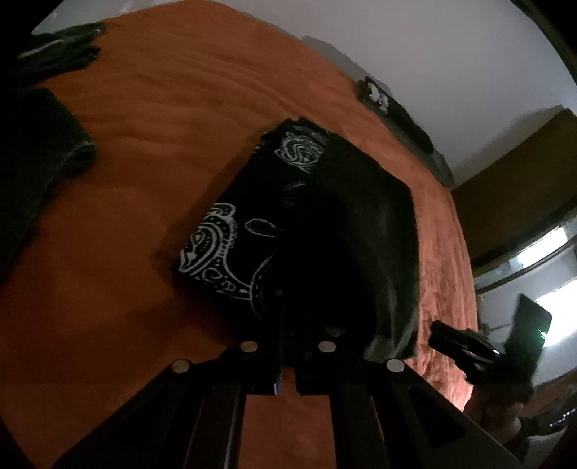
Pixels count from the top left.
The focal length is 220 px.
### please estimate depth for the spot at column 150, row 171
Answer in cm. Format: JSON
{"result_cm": 16.2}

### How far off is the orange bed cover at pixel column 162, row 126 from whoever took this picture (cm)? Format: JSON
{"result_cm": 17.9}

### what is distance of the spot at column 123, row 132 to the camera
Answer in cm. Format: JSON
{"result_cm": 15.0}

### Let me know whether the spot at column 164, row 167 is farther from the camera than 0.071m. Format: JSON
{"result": true}

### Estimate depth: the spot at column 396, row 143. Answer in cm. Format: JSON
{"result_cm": 58.9}

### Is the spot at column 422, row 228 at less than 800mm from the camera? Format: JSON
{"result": true}

